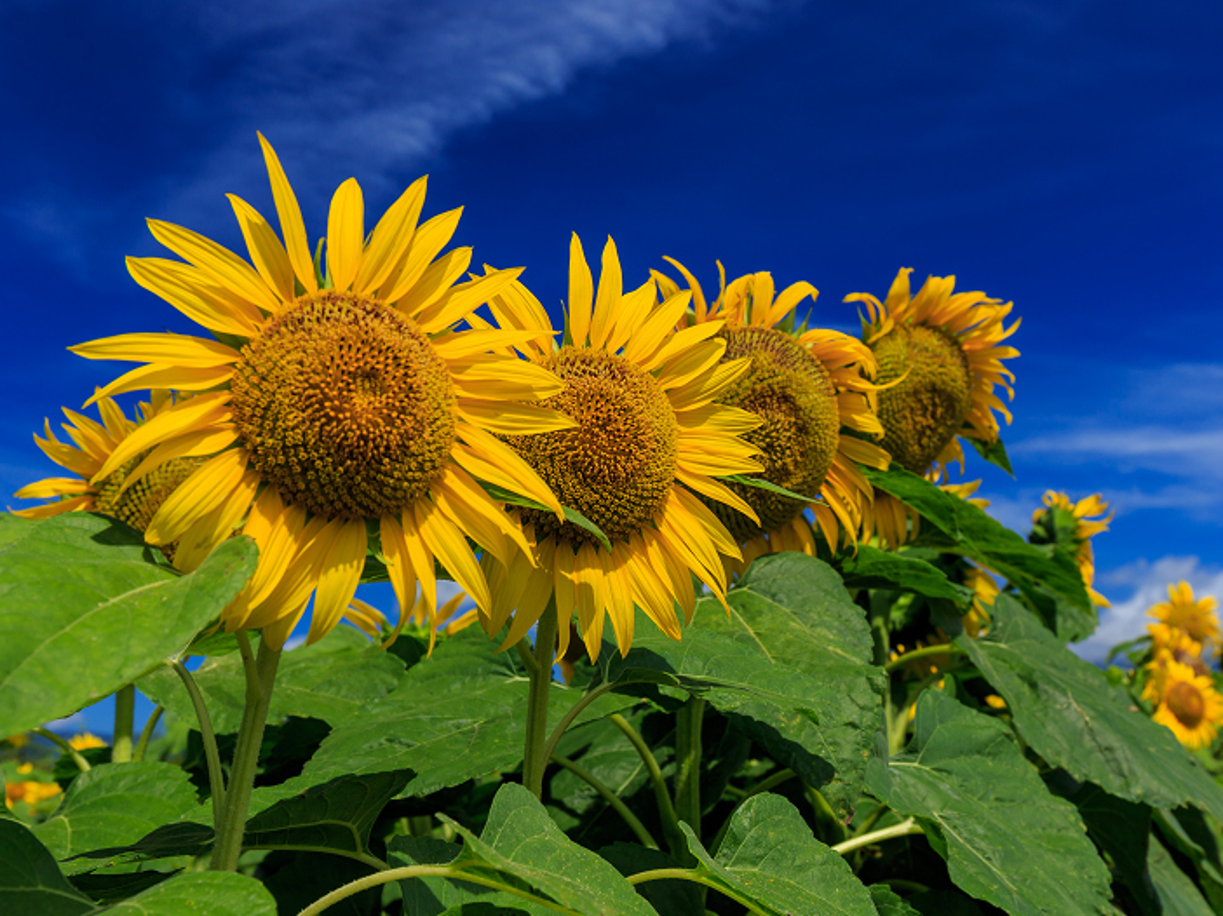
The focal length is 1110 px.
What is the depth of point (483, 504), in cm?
48.1
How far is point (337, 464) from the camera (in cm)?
45.8
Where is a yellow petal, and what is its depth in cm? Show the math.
Pixel: (290, 220)
Edges: (258, 133), (312, 291)
Span in pixels = √((312 − 258)² + (291 − 133)²) = 167 px
Real span ≈ 7.2 cm
Distance = focal length × real span ÷ span in pixels = 1110 × 7.2 ÷ 167 = 47.9 cm
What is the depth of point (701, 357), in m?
0.617
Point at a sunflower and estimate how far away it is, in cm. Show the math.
Pixel: (331, 404)
Edges: (168, 223), (481, 599)
Span in pixels = √((481 − 168)² + (599 − 223)²) = 489 px
Real span ≈ 20.5 cm
Distance = focal length × real span ÷ span in pixels = 1110 × 20.5 ÷ 489 = 46.5 cm
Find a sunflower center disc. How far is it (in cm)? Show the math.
Pixel: (344, 406)
Edges: (272, 323), (420, 497)
Span in pixels = √((420 − 272)² + (497 − 323)²) = 228 px
Real span ≈ 9.5 cm
Distance = focal length × real span ÷ span in pixels = 1110 × 9.5 ÷ 228 = 46.2 cm
